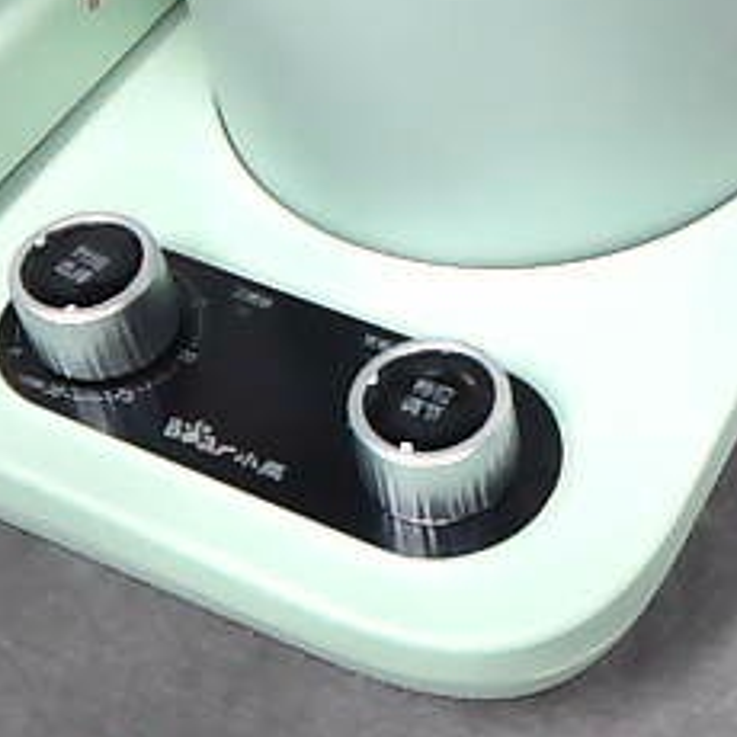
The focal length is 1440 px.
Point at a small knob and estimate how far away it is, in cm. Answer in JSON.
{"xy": [94, 293], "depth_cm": 30.5}
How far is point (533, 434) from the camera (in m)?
0.300
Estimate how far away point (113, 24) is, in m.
0.369
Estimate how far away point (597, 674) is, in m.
0.329
